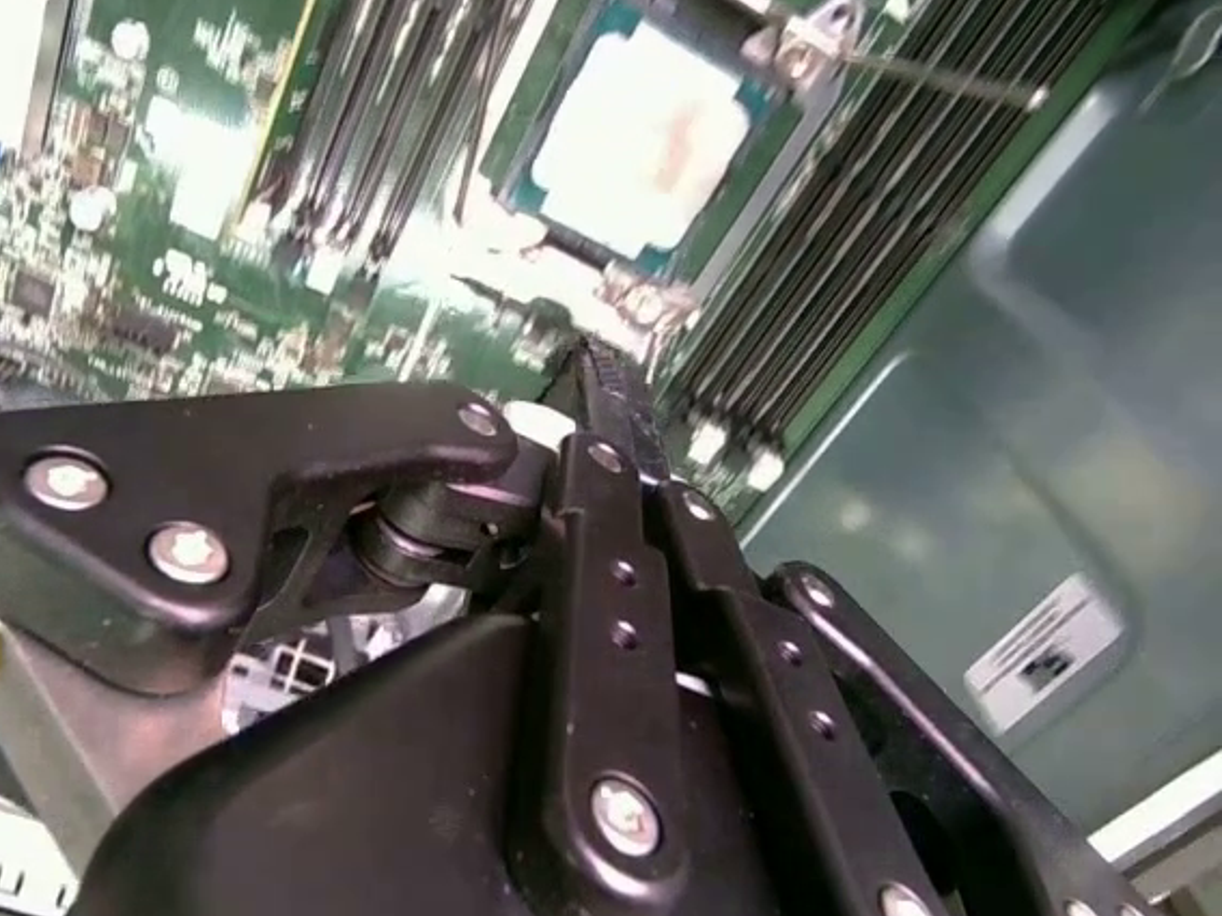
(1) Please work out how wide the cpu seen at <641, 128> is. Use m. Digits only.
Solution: 0.044
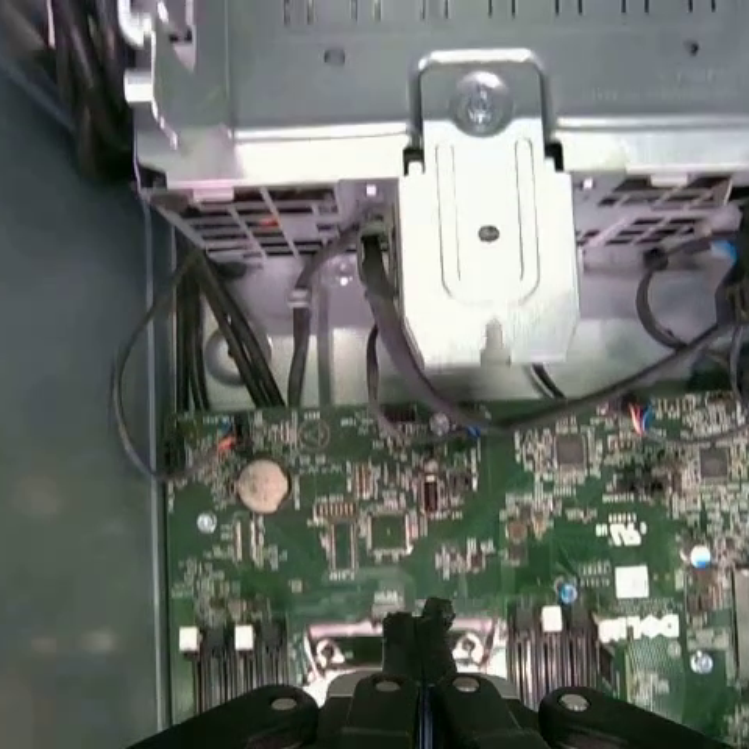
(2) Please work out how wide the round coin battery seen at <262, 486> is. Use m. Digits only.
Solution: 0.023
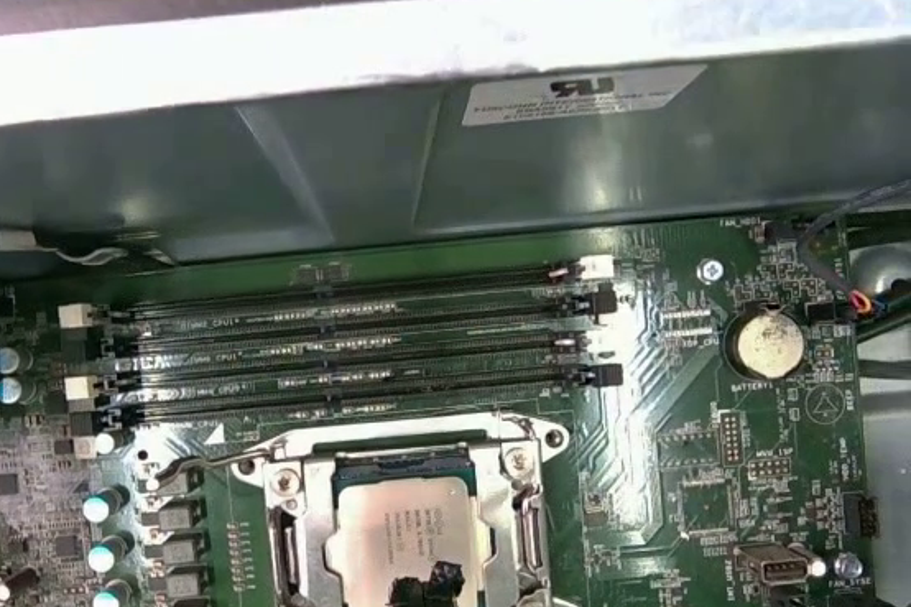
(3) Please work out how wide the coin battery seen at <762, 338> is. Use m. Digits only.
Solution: 0.024
